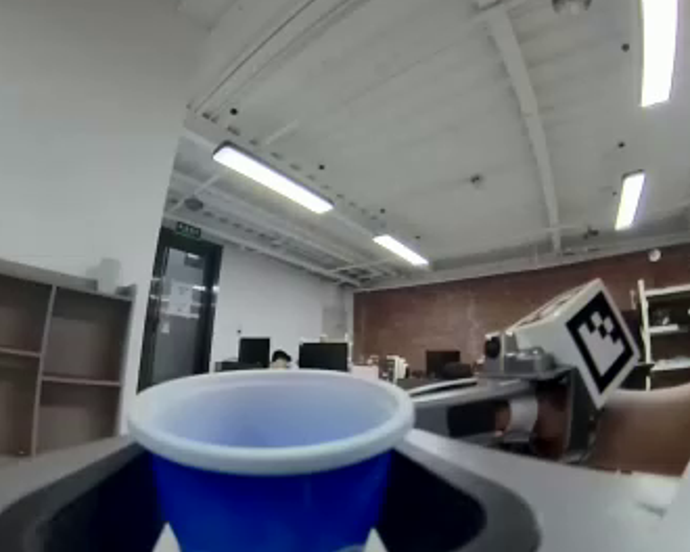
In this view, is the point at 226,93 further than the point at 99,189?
Yes

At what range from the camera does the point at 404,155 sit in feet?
9.20

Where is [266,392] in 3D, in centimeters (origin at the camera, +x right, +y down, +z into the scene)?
(-2.9, 4.5, 11.3)

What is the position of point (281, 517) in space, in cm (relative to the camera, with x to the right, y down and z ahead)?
(-1.3, 6.3, 6.8)

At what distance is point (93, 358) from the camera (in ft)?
2.64

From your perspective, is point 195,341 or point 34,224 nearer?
point 34,224

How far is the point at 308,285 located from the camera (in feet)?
17.03

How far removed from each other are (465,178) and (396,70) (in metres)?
1.54

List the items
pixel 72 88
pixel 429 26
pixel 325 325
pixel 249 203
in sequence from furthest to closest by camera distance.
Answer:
pixel 325 325 → pixel 249 203 → pixel 429 26 → pixel 72 88

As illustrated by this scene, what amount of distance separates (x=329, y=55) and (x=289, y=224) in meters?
2.28

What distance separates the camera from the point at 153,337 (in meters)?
3.14

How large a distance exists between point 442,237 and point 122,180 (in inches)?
165.75

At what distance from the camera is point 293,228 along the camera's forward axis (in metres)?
3.91

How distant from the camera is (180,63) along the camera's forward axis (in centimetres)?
125.4

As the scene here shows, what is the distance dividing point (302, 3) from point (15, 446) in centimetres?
230.5

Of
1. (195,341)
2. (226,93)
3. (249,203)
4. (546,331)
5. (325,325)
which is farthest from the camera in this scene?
(325,325)

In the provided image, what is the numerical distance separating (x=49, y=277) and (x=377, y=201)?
327.2 cm

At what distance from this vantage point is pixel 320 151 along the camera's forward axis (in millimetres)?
2708

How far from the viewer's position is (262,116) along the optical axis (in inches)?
87.98

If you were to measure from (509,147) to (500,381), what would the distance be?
3047 mm

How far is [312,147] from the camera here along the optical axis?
265.0cm

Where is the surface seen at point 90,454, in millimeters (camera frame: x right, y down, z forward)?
(-71, 54, 64)

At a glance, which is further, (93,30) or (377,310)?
(377,310)
